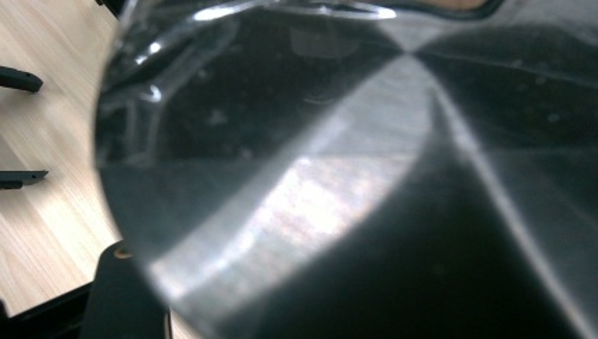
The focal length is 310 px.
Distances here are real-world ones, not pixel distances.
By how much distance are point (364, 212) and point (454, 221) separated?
5.5 cm

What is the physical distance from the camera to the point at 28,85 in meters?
0.35

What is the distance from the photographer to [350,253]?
166 millimetres

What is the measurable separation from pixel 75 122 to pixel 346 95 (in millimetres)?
341

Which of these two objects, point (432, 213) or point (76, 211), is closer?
point (432, 213)

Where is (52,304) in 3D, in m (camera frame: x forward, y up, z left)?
(0.334, -0.148, 0.270)

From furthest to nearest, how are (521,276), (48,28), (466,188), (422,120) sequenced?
(48,28), (422,120), (466,188), (521,276)

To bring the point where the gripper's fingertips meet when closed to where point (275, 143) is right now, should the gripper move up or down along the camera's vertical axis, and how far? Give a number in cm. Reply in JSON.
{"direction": "up", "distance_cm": 2.4}

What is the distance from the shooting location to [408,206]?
0.19m

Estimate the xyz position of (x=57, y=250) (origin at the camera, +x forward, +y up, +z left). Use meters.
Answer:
(0.345, -0.092, 0.273)

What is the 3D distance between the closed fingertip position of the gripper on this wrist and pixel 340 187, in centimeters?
8.1

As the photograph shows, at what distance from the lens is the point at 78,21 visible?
15.92 inches

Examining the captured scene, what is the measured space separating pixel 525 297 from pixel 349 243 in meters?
0.10

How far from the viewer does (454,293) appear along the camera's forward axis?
0.16 meters

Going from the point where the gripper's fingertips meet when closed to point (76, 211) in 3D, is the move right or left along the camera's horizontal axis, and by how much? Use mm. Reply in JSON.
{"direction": "left", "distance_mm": 266}

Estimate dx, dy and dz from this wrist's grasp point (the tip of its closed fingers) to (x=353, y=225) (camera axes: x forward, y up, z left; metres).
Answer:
(0.064, -0.026, -0.023)

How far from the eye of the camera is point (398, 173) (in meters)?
0.20

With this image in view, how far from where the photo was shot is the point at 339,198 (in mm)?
186

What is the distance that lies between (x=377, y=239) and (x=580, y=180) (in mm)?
152

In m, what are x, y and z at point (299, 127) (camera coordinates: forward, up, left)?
(0.215, 0.029, -0.001)

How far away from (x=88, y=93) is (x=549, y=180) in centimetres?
48.0

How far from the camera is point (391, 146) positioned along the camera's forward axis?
0.21 m

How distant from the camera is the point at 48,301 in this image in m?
0.33

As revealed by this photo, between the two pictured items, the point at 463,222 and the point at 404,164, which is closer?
the point at 463,222

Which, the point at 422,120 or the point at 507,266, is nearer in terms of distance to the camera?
the point at 507,266

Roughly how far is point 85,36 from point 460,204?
0.48 m

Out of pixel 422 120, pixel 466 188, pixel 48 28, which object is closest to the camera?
pixel 466 188
